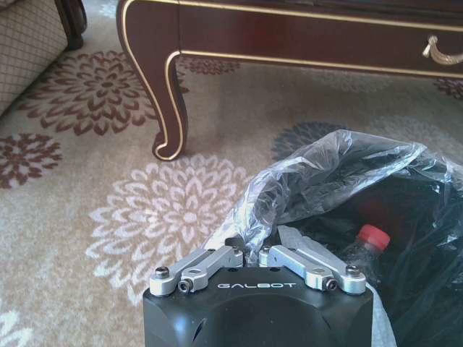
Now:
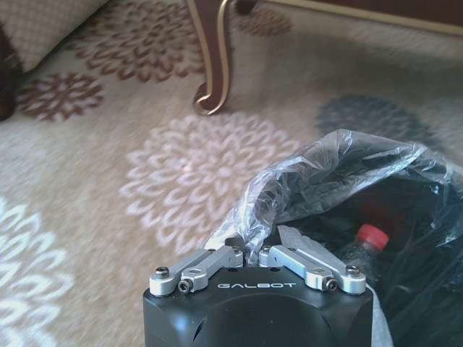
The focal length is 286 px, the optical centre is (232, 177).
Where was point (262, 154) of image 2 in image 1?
[225, 193]
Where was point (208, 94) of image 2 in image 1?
[166, 142]
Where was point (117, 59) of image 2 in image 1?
[72, 114]
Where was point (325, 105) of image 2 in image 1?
[279, 137]
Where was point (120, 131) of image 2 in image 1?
[81, 189]
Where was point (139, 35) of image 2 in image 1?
[93, 87]
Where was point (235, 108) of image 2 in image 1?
[194, 151]
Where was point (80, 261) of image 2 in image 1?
[48, 337]
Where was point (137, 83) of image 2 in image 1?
[94, 136]
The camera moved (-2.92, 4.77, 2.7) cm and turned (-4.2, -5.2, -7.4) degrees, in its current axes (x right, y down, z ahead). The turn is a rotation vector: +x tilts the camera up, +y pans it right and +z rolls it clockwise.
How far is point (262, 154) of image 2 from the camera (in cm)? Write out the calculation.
In image 1: (225, 193)
Lens distortion: small
With the camera's turn undone = (225, 193) rotated by (4.2, 5.2, 7.4) degrees = (250, 173)
Shift in y = 173 - 154 = 19 px
Pixels from centre = 173 - 177 = -4 px
Depth = (focal length × move down - pixels from centre × move ahead) / shift = (286 × 4.77 - (-4) × 2.7) / 19 = (1364.22 - (-10.8)) / 19 = 1375.02 / 19 = 72.4 cm
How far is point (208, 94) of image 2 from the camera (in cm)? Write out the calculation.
In image 1: (166, 142)
Lens distortion: small
With the camera's turn undone = (166, 142) rotated by (4.2, 5.2, 7.4) degrees = (198, 115)
Shift in y = 115 - 94 = 21 px
Pixels from centre = 115 - 177 = -62 px
Depth = (focal length × move down - pixels from centre × move ahead) / shift = (286 × 4.77 - (-62) × 2.7) / 21 = (1364.22 - (-167.4)) / 21 = 1531.62 / 21 = 72.9 cm
